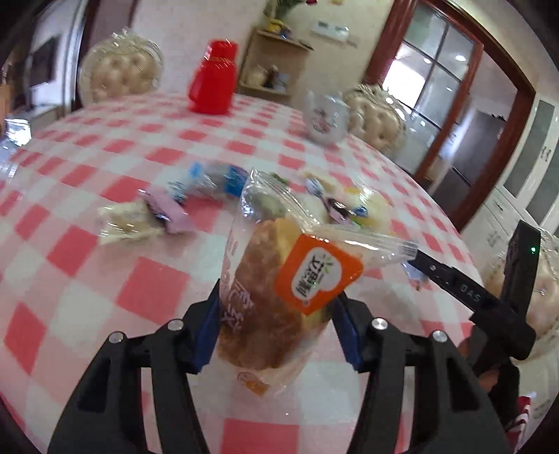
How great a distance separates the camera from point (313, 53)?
1078mm

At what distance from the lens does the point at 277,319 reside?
91mm

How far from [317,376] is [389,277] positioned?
0.568 ft

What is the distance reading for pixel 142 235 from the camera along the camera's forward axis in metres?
0.181

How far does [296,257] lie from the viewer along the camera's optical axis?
84 millimetres

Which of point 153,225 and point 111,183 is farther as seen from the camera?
point 111,183

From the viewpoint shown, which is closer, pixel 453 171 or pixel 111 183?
pixel 111 183

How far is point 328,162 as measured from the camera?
0.493 m

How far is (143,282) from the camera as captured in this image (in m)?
0.158

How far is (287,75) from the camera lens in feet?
3.683

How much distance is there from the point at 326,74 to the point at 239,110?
37.73 inches

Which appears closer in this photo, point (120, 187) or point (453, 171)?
point (120, 187)

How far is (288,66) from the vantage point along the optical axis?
1.132 meters

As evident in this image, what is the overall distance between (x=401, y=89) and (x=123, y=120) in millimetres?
1806

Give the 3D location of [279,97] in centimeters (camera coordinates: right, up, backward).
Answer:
(0.7, 88.7, -125.0)

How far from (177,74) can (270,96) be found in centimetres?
64.9

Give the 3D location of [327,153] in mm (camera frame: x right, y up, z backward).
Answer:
(130, 205, -541)

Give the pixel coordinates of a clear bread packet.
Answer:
[269,297]
